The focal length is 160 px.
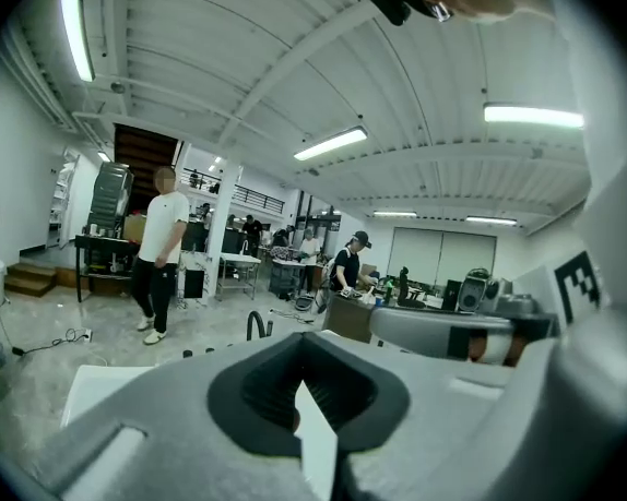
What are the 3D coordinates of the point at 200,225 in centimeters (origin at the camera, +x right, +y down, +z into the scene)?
(-200.5, -45.9, 254.1)

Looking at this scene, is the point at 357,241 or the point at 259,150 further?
the point at 259,150

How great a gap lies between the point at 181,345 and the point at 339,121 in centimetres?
316.3

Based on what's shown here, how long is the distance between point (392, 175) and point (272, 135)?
2.267m

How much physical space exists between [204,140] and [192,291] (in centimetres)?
240.2

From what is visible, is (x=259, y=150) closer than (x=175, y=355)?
No

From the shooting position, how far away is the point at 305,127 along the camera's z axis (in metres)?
2.015

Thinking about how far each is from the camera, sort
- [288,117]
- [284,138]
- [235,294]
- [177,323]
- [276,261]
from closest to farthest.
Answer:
[177,323] < [288,117] < [284,138] < [235,294] < [276,261]

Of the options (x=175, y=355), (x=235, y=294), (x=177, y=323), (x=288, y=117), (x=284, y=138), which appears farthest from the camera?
(x=235, y=294)

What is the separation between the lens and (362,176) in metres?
3.203

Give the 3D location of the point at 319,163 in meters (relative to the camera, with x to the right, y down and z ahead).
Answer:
(0.130, -1.710, 3.005)

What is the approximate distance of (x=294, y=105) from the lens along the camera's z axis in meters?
1.614

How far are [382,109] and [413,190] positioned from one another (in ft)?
7.448

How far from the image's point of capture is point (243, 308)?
8.098ft

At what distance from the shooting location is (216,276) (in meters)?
2.588

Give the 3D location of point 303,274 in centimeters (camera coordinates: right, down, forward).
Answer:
(-25.1, 58.6, 396.1)

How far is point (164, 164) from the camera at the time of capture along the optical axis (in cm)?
224.5

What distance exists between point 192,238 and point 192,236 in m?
0.039

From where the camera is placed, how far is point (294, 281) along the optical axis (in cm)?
385.0

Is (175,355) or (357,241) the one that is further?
(357,241)

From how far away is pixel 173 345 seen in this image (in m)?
1.166

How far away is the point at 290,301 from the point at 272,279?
0.726 metres

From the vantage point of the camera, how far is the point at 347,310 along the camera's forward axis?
58.46 inches
